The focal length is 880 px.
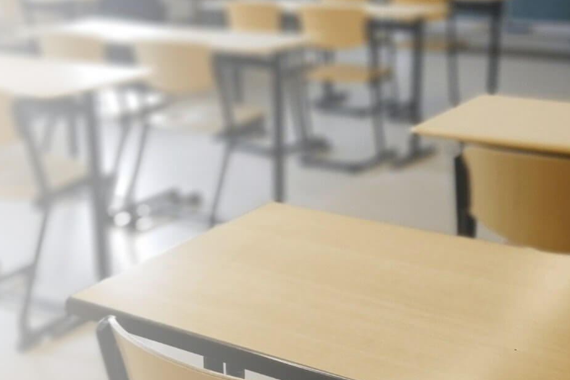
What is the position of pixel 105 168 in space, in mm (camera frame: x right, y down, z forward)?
(-898, -108, 4365)

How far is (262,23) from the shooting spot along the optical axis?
4.64 meters

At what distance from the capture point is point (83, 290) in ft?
3.84

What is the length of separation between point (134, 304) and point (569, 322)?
0.54 m

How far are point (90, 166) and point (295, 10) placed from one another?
2282mm

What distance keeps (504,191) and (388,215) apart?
5.97ft

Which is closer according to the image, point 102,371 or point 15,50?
point 102,371

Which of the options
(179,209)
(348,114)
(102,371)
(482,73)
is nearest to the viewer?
(102,371)

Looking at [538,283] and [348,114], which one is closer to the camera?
[538,283]

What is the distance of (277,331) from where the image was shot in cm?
106

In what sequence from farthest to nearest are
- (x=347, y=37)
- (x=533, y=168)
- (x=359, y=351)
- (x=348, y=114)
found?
(x=348, y=114), (x=347, y=37), (x=533, y=168), (x=359, y=351)

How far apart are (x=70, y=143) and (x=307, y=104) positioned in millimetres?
1991

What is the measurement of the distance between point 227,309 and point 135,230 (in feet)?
7.64

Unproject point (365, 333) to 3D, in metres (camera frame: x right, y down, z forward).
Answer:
(0.10, 0.17, 1.06)

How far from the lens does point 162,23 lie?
5500mm

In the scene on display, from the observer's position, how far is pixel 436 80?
6.46m

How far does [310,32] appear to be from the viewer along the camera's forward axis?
14.9ft

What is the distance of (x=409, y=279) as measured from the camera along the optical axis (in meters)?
1.21

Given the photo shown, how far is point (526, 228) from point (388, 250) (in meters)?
0.57

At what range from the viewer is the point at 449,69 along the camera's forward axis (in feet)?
20.0

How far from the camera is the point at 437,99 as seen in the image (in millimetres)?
5782

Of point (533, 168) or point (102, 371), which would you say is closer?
point (533, 168)

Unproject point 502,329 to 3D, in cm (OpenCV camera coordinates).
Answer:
(26, 17, 106)
